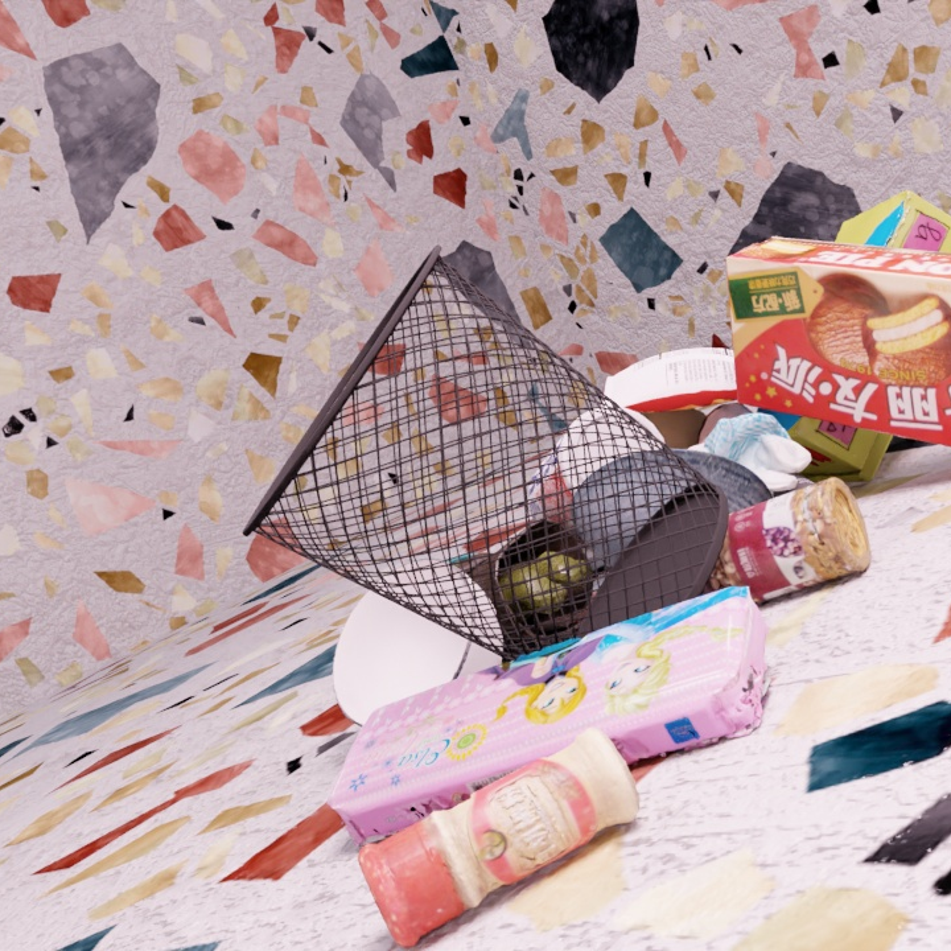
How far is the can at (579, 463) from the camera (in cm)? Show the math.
Opposite edges: (544, 515), (653, 423)
Real size: about 10.4 cm
Apparent size = sqrt((653 - 544)^2 + (515 - 423)^2) = 143 px
Focal length: about 1210 px
Depth = focal length * real size / apparent size = 1210 * 10.4 / 143 = 88.0 cm
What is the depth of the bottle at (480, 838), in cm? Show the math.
Opposite edges: (374, 900), (630, 768)
Real size: about 11.3 cm
Apparent size = sqrt((630 - 374)^2 + (900 - 768)^2) = 288 px
Depth = focal length * real size / apparent size = 1210 * 11.3 / 288 = 47.5 cm
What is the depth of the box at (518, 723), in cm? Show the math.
Opposite edges: (334, 784), (763, 658)
Real size: about 22.1 cm
Apparent size = sqrt((763 - 334)^2 + (784 - 658)^2) = 447 px
Depth = focal length * real size / apparent size = 1210 * 22.1 / 447 = 59.8 cm
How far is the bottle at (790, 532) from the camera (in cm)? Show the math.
Opposite edges: (710, 580), (868, 533)
Real size: about 9.7 cm
Apparent size = sqrt((868 - 710)^2 + (580 - 533)^2) = 165 px
Depth = focal length * real size / apparent size = 1210 * 9.7 / 165 = 71.1 cm
